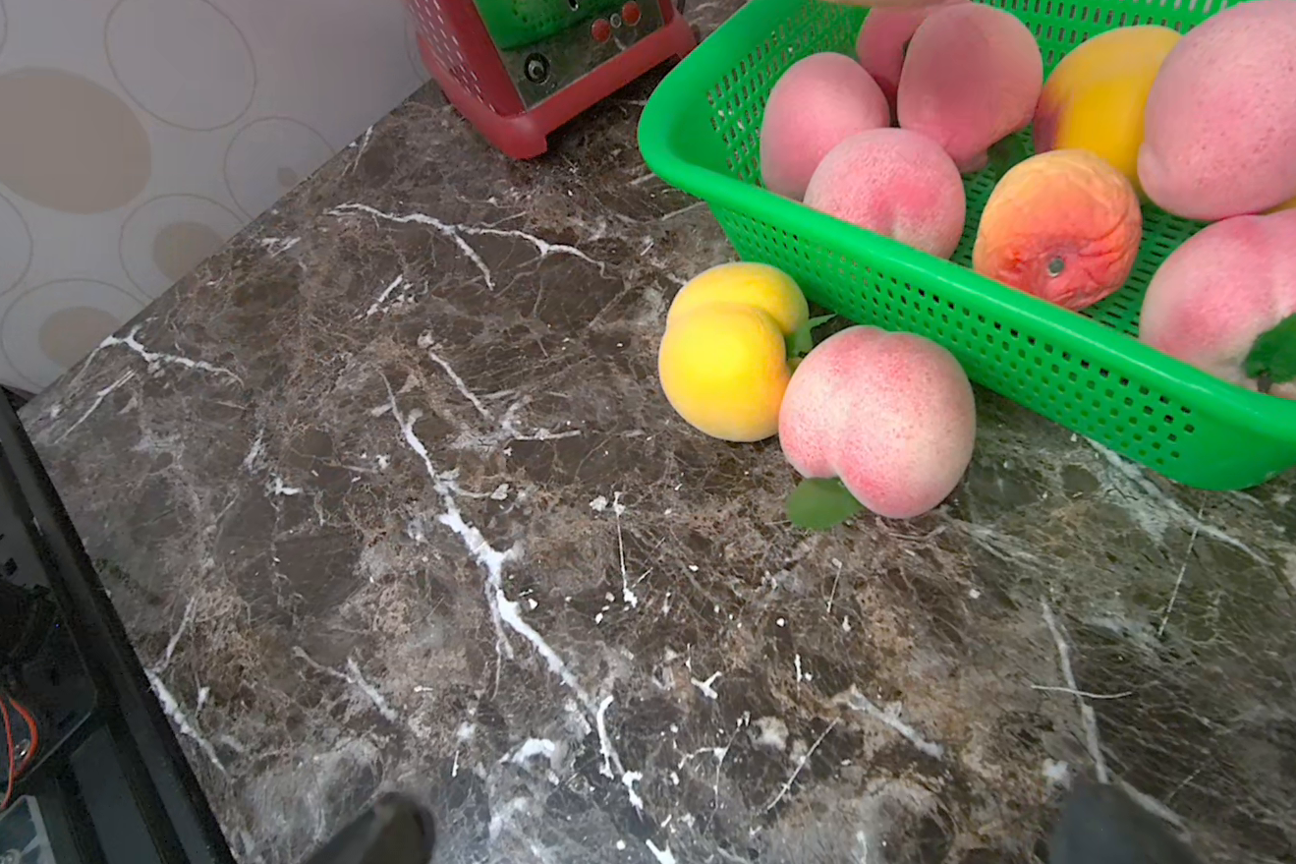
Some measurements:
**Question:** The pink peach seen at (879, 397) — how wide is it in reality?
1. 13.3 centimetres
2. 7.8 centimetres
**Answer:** 2.

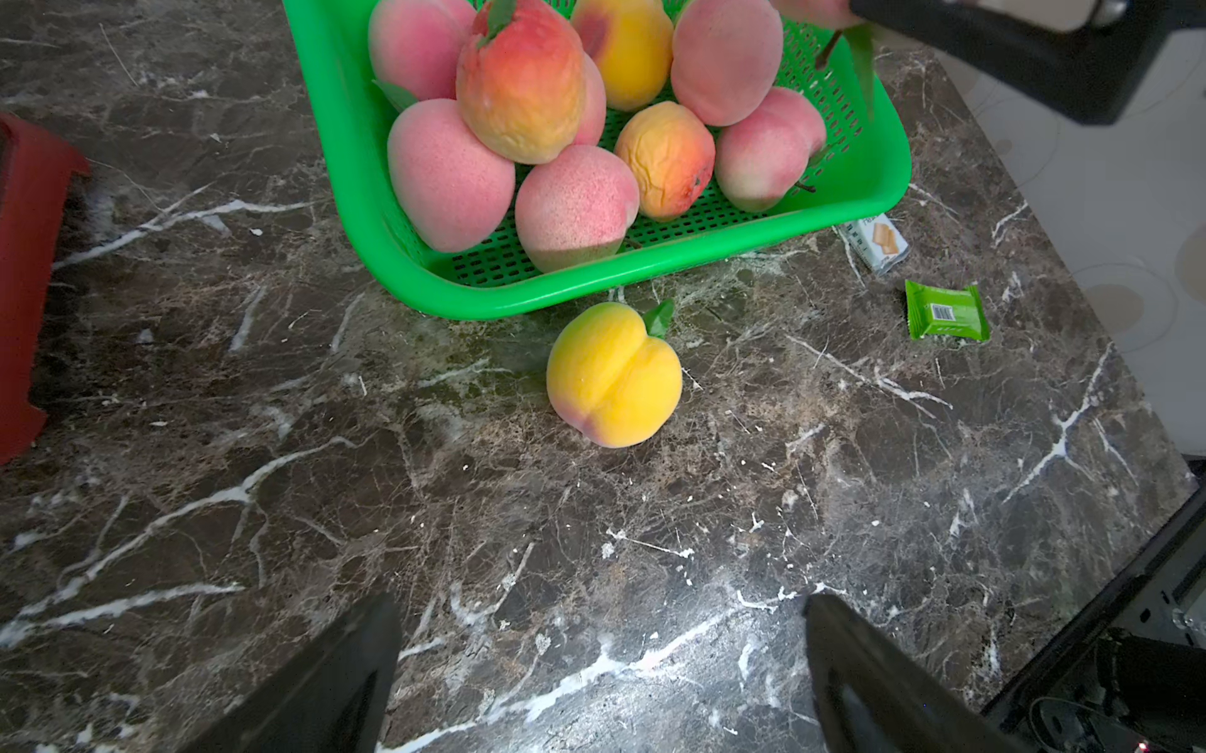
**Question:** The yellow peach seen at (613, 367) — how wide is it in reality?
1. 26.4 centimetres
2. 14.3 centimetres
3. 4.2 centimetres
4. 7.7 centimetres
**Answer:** 4.

